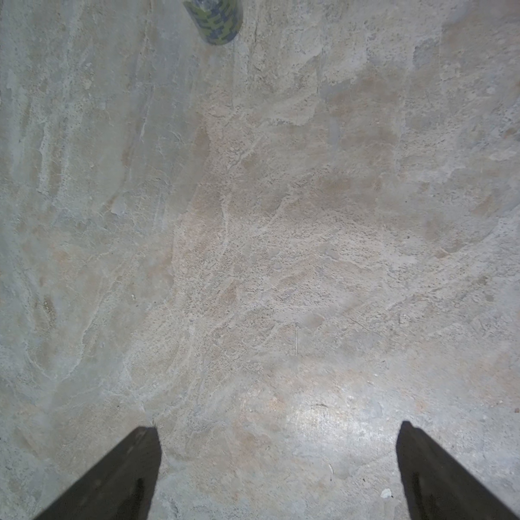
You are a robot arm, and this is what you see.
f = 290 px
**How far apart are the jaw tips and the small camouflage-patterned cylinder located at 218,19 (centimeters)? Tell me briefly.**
Looks like 25.9cm.

